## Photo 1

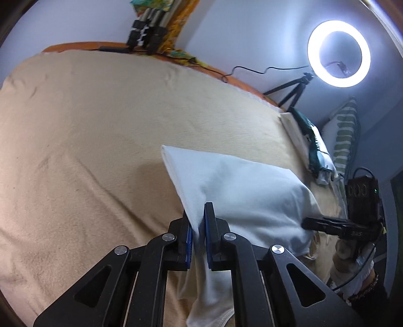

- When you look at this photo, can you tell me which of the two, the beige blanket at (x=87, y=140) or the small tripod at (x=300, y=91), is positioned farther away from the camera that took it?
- the small tripod
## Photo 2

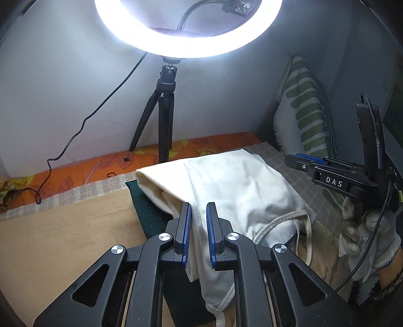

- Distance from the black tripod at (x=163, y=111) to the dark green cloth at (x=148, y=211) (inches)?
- 7 in
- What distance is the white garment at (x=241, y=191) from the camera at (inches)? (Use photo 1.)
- 6 in
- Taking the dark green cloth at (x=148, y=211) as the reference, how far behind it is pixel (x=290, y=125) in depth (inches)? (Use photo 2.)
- 13 in
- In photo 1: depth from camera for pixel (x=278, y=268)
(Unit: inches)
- 2 in
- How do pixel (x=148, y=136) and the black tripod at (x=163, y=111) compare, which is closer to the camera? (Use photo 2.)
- the black tripod at (x=163, y=111)
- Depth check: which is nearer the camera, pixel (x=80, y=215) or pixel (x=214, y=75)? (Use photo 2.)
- pixel (x=80, y=215)
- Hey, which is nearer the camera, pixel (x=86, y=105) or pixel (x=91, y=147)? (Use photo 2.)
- pixel (x=86, y=105)
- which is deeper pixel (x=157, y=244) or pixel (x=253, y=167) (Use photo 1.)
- pixel (x=253, y=167)
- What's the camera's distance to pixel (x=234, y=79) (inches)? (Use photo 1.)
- 16 in
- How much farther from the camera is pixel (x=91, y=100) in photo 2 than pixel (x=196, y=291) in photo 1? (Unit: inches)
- 4 in
